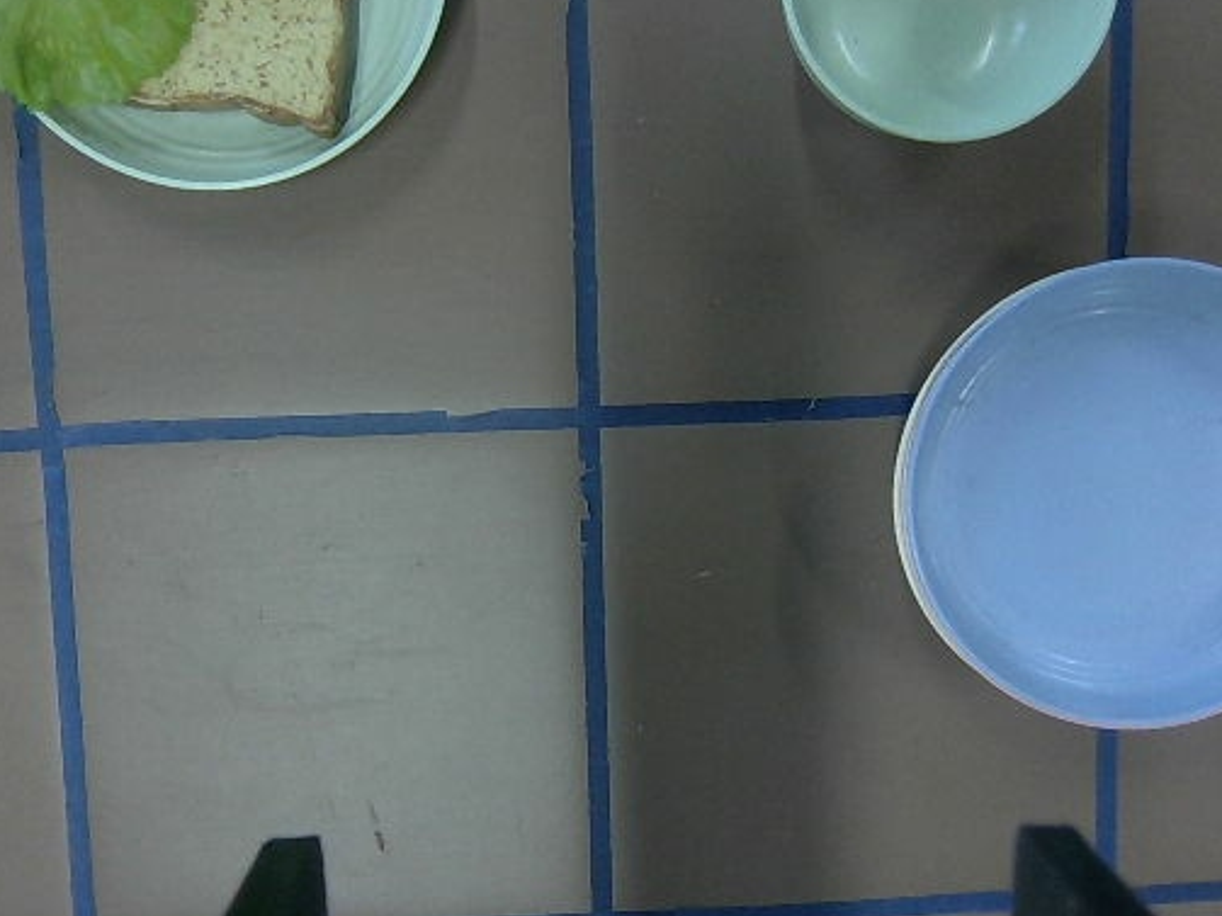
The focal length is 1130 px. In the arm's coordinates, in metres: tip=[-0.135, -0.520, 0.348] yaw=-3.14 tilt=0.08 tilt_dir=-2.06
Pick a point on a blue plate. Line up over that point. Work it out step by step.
Blue plate: at (1121, 484)
Going straight down, the gripper lands at: (581, 544)
Error right in the image ≈ 0.244 m
Error up in the image ≈ 0.023 m
Image right, in the arm's axes = (cos(yaw), sin(yaw)) = (cos(-3.14), sin(-3.14)) = (-1.000, -0.002)
Image up, in the arm's axes = (-sin(yaw), cos(yaw)) = (0.002, -1.000)
Move = error right * image right + error up * image up = 0.244 * (-1.000, -0.002) + 0.023 * (0.002, -1.000) = (-0.244, -0.023) m
New position = tip + move = (-0.135, -0.520) + (-0.244, -0.023) = (-0.379, -0.543) m
Length of the move = sqrt((-0.244)^2 + (-0.023)^2) = 0.245 m
Already lined up (within 0.02 m)? 0.245 >= 0.02, so no
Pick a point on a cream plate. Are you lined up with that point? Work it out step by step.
Cream plate: at (219, 146)
Going straight down, the gripper lands at: (581, 544)
Error right in the image ≈ -0.152 m
Error up in the image ≈ 0.177 m
Image right, in the arm's axes = (cos(yaw), sin(yaw)) = (cos(-3.14), sin(-3.14)) = (-1.000, -0.002)
Image up, in the arm's axes = (-sin(yaw), cos(yaw)) = (0.002, -1.000)
Move = error right * image right + error up * image up = -0.152 * (-1.000, -0.002) + 0.177 * (0.002, -1.000) = (0.152, -0.177) m
New position = tip + move = (-0.135, -0.520) + (0.152, -0.177) = (0.017, -0.697) m
Length of the move = sqrt(0.152^2 + (-0.177)^2) = 0.233 m
Lined up (within 0.02 m)? 0.233 >= 0.02, so no
